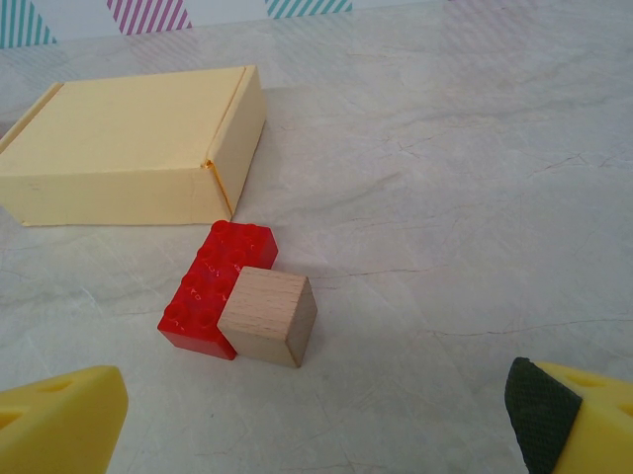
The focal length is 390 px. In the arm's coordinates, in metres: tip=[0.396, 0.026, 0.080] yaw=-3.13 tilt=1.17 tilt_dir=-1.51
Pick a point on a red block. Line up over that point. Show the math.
Red block: at (233, 247)
Where the gripper would land: (343, 451)
Gap right in the picture ≈ -0.046 m
Gap up in the picture ≈ 0.086 m
Picture right, in the arm's axes = (cos(yaw), sin(yaw)) = (cos(-3.13), sin(-3.13)) = (-1.000, -0.012)
Picture up, in the arm's axes = (-sin(yaw), cos(yaw)) = (0.012, -1.000)
Move = gap right × picture right + gap up × picture up = -0.046 × (-1.000, -0.012) + 0.086 × (0.012, -1.000) = (0.047, -0.085) m
Target = tip + move = (0.396, 0.026) + (0.047, -0.085) = (0.443, -0.059) m
Length of the move = √(0.047² + (-0.085)²) = 0.097 m
Already lined up (within 0.02 m)? 0.097 ≥ 0.02, so no
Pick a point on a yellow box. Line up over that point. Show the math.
Yellow box: at (135, 150)
Where the gripper would land: (343, 451)
Gap right in the picture ≈ -0.103 m
Gap up in the picture ≈ 0.145 m
Picture right, in the arm's axes = (cos(yaw), sin(yaw)) = (cos(-3.13), sin(-3.13)) = (-1.000, -0.012)
Picture up, in the arm's axes = (-sin(yaw), cos(yaw)) = (0.012, -1.000)
Move = gap right × picture right + gap up × picture up = -0.103 × (-1.000, -0.012) + 0.145 × (0.012, -1.000) = (0.105, -0.144) m
Target = tip + move = (0.396, 0.026) + (0.105, -0.144) = (0.501, -0.118) m
Length of the move = √(0.105² + (-0.144)²) = 0.178 m
Already lined up (within 0.02 m)? 0.178 ≥ 0.02, so no
